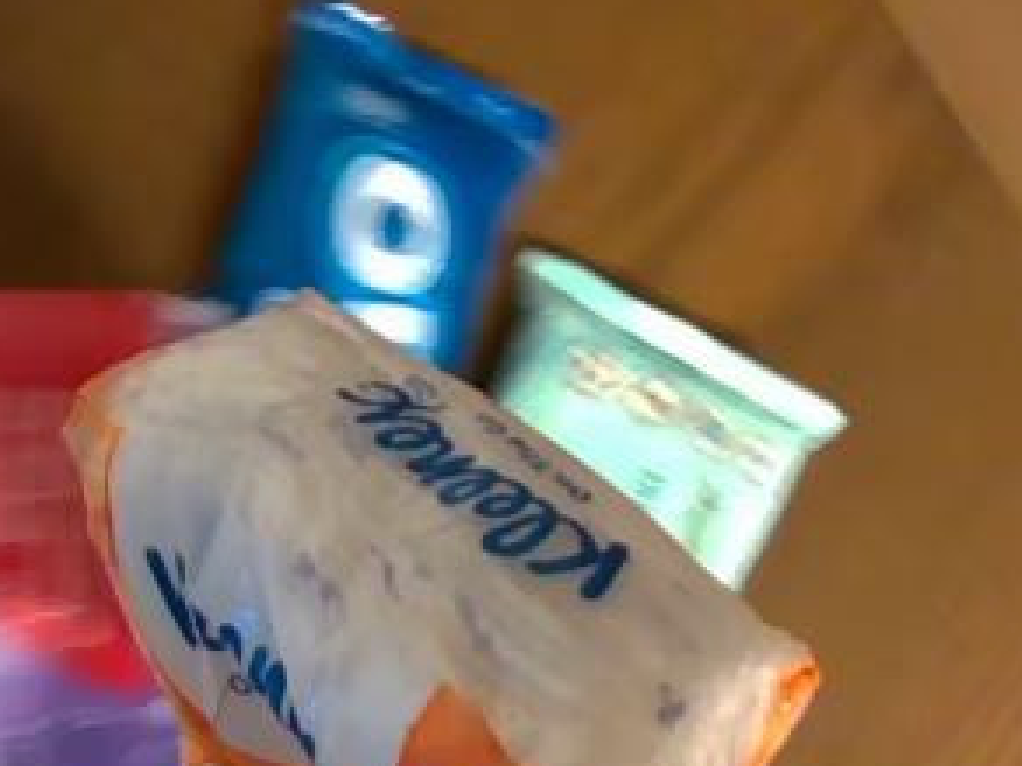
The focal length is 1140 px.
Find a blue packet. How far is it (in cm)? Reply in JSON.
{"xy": [400, 152], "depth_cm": 25.1}
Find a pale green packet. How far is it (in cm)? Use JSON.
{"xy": [673, 414], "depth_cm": 26.8}
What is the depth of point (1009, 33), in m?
0.34
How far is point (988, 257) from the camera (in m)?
0.35
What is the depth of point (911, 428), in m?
0.33
